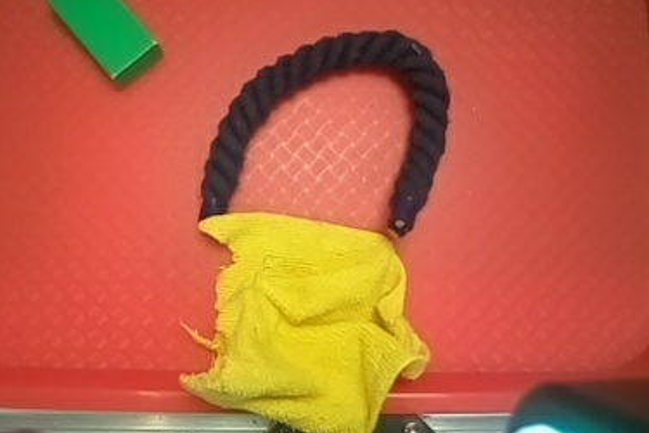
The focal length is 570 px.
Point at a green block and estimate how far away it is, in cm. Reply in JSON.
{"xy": [102, 21], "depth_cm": 27.6}
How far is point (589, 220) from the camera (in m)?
0.289
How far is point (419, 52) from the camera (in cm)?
27.4
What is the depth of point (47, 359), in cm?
28.1
